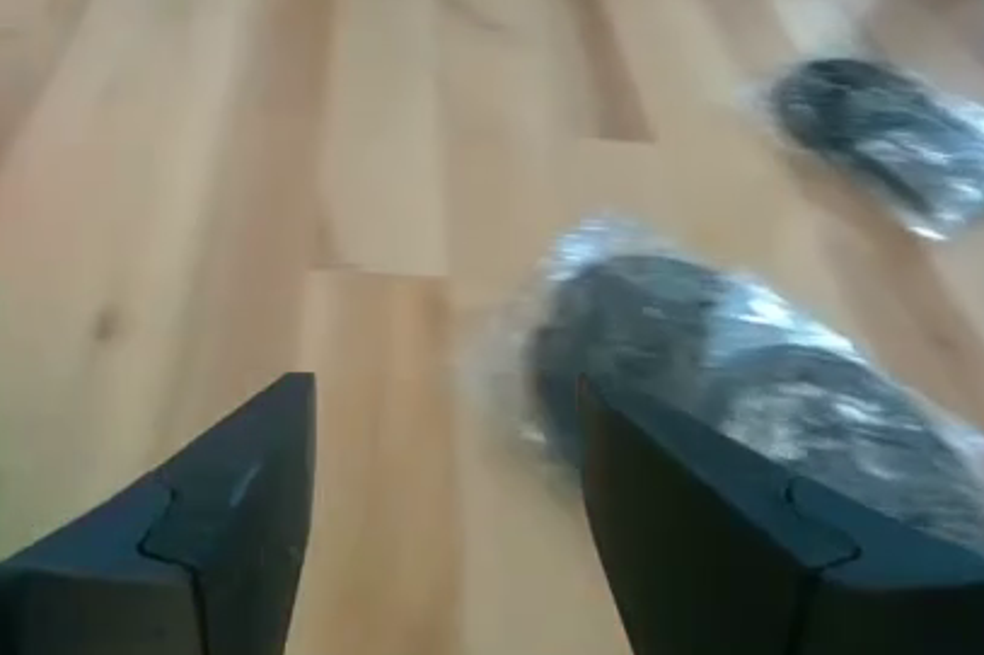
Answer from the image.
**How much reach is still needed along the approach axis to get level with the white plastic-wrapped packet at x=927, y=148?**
8 inches ahead.

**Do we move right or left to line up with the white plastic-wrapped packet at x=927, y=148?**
Pretty sure it's right.

